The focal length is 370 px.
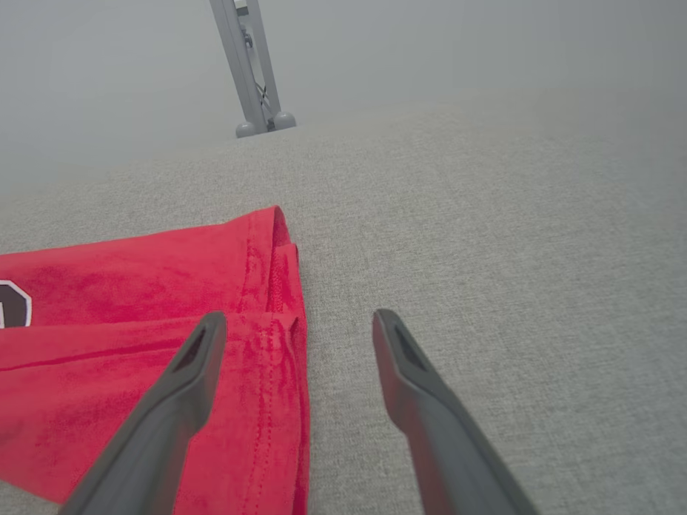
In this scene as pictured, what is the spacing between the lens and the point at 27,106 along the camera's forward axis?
1.802 feet

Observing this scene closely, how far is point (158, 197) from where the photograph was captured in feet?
0.906

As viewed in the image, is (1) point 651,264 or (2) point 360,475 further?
(1) point 651,264

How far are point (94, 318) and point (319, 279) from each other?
0.122 metres

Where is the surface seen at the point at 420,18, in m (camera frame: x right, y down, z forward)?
(0.122, -0.380, 0.597)

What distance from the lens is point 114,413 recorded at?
0.455ft

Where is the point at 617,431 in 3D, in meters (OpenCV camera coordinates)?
(0.100, 0.064, 0.144)

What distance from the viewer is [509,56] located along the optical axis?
66.4 centimetres

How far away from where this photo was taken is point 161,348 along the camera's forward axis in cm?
15.7

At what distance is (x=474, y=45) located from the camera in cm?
64.2

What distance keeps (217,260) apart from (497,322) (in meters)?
0.142

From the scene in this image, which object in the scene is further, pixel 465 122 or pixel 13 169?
pixel 13 169

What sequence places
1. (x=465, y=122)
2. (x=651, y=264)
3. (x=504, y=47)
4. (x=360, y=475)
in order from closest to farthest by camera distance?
(x=360, y=475)
(x=651, y=264)
(x=465, y=122)
(x=504, y=47)

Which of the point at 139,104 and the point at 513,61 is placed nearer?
the point at 139,104

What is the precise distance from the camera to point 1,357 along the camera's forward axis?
157 mm

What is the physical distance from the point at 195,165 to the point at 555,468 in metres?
0.314

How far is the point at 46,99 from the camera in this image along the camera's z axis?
550 millimetres

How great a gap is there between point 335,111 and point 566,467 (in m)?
0.649

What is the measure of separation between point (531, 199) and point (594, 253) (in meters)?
0.049

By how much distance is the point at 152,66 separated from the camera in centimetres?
55.7

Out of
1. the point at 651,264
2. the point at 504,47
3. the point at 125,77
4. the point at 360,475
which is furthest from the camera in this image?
the point at 504,47

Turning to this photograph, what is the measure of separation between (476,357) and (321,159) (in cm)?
19.0

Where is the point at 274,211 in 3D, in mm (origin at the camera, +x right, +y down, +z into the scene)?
(-41, -27, 211)
